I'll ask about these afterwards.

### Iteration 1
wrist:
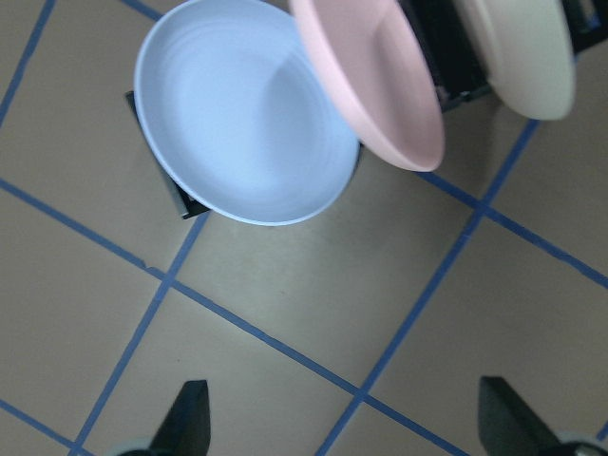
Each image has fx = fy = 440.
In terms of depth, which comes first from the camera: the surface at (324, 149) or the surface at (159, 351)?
The surface at (324, 149).

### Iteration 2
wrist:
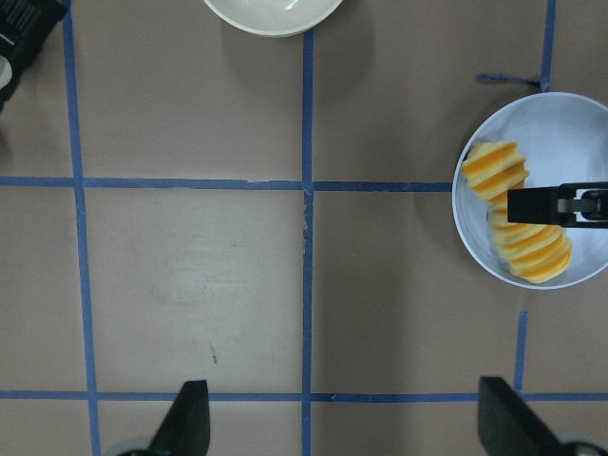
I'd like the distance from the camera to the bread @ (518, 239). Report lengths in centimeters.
43.6 cm.
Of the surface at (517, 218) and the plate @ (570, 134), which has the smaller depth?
The surface at (517, 218).
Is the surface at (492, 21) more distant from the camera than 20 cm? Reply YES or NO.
YES.
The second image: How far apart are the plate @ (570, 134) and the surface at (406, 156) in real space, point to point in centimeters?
17.3 cm.
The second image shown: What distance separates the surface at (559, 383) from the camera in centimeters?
50.5 cm.
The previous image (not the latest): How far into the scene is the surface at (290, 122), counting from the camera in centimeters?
41.0 cm.
